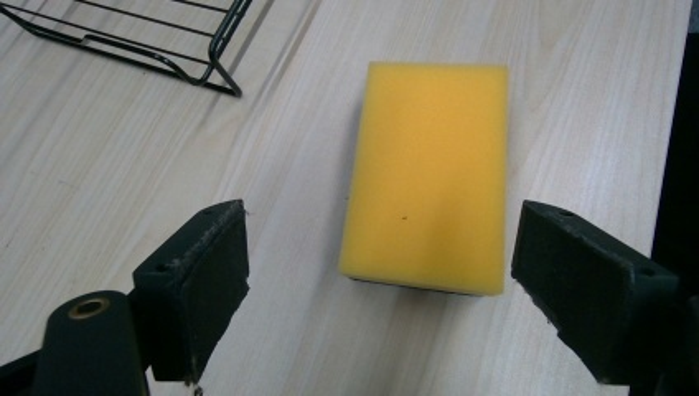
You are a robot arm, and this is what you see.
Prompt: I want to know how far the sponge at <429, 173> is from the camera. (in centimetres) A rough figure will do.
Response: 16

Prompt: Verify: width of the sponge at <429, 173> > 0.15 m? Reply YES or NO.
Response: NO.

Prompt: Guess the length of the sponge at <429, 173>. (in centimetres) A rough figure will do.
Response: 11

